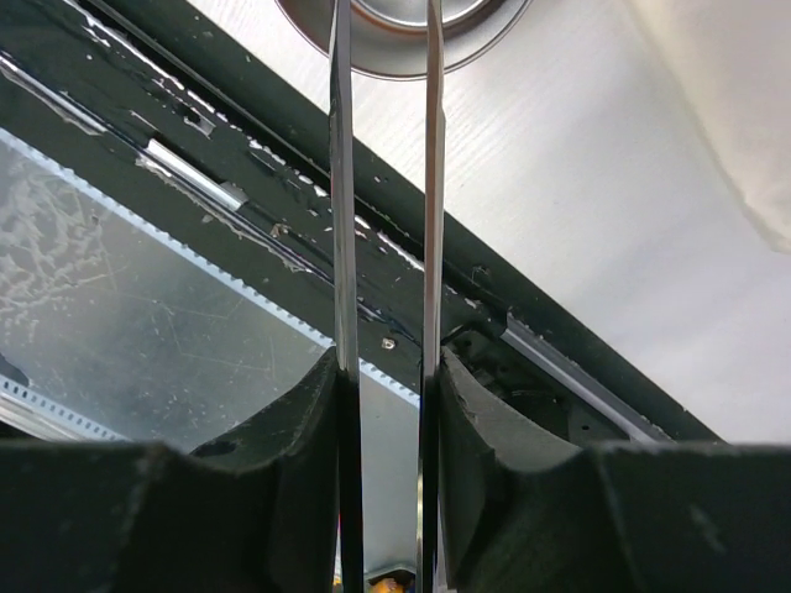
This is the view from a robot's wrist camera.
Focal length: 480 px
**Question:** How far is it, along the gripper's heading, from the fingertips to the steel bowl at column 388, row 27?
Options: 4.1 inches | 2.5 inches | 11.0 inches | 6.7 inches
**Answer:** 6.7 inches

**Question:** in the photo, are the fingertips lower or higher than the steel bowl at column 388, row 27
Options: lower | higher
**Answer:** lower

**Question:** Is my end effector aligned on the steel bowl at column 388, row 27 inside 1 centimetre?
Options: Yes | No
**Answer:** No

